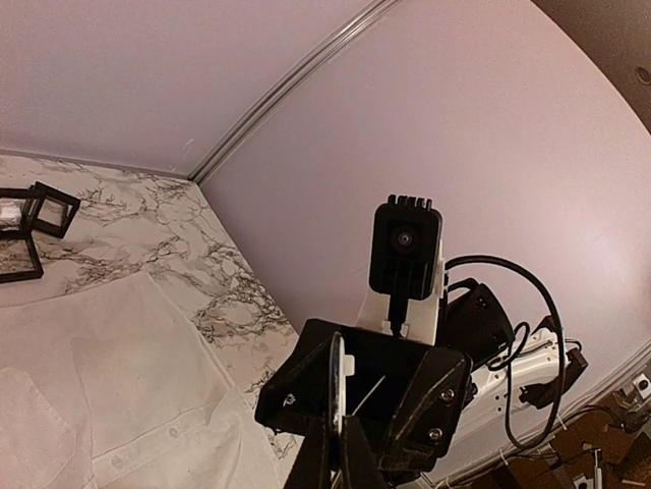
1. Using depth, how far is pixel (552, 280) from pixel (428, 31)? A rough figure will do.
I get 0.62 meters.
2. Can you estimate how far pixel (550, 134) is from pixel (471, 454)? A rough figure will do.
approx 0.75 meters
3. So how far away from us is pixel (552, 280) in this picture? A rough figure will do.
Around 0.62 meters.
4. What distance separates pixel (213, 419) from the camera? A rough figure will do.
Roughly 0.40 meters from the viewpoint.
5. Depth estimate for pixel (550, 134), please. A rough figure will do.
Close to 0.60 meters.
